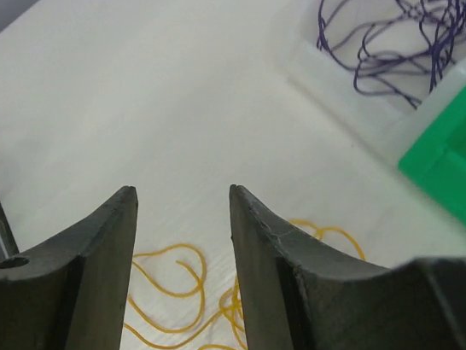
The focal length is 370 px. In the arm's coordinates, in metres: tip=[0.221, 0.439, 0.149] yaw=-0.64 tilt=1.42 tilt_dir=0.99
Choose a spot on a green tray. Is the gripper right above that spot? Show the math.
Green tray: at (462, 161)
Going straight down, the gripper lands at: (246, 262)
Error right in the image ~ 0.131 m
Error up in the image ~ 0.034 m
Image right, in the arm's axes = (cos(yaw), sin(yaw)) = (cos(-0.64), sin(-0.64)) = (0.802, -0.597)
Image up, in the arm's axes = (-sin(yaw), cos(yaw)) = (0.597, 0.802)
Move = error right * image right + error up * image up = 0.131 * (0.802, -0.597) + 0.034 * (0.597, 0.802) = (0.125, -0.051) m
Target = tip + move = (0.221, 0.439) + (0.125, -0.051) = (0.346, 0.388) m
Length of the move = sqrt(0.125**2 + (-0.051)**2) = 0.135 m
Lined up (within 0.02 m)? 0.135 >= 0.02, so no
